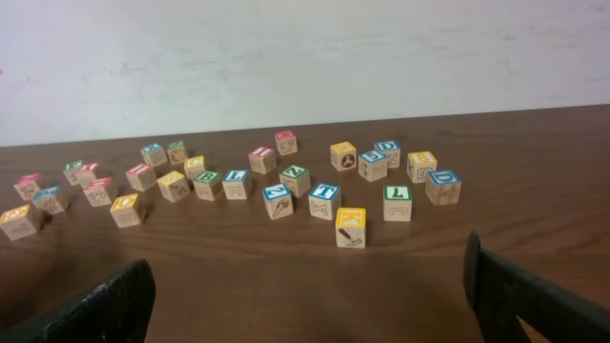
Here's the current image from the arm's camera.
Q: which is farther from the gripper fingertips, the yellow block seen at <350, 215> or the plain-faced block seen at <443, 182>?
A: The plain-faced block
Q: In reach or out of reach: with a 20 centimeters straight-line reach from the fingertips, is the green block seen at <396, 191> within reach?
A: No
